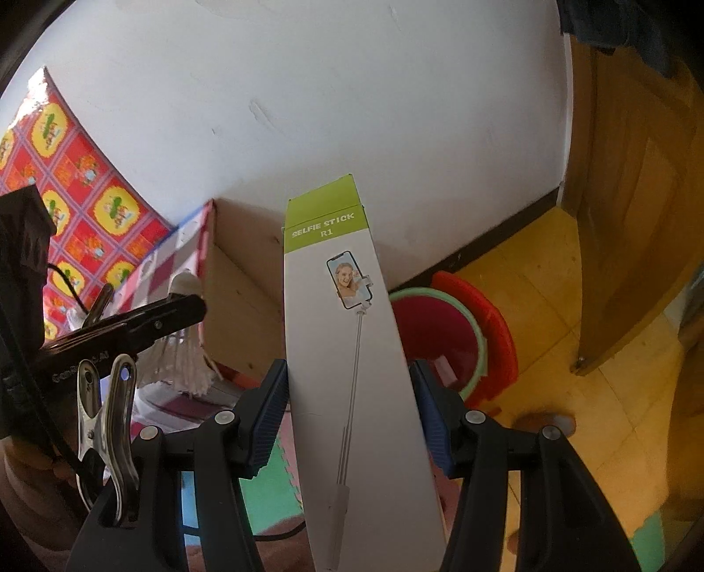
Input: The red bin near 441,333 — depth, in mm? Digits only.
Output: 567
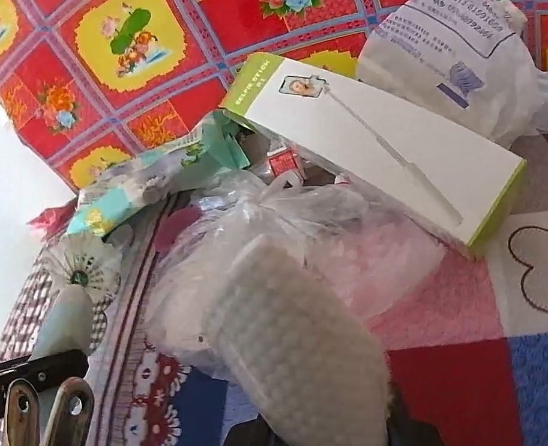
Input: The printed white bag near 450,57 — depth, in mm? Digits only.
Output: 197
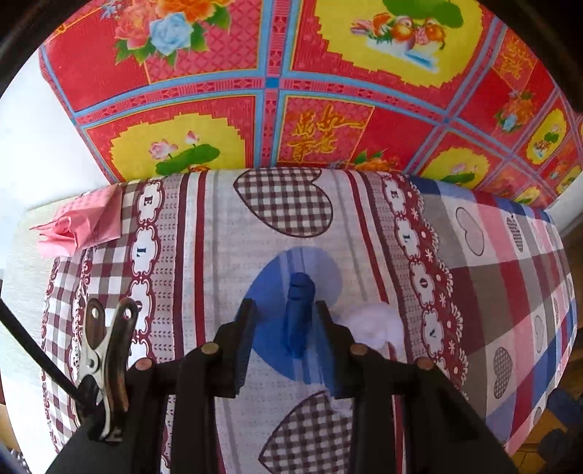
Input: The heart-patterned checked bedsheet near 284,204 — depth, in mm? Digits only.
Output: 152
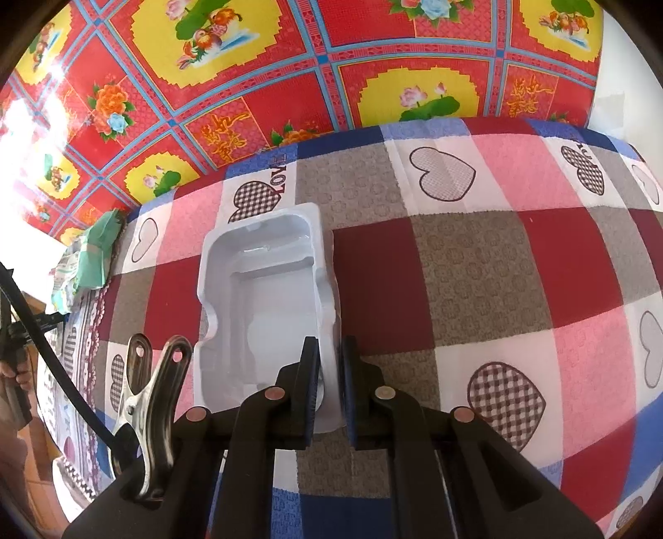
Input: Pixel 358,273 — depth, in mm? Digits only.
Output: 138
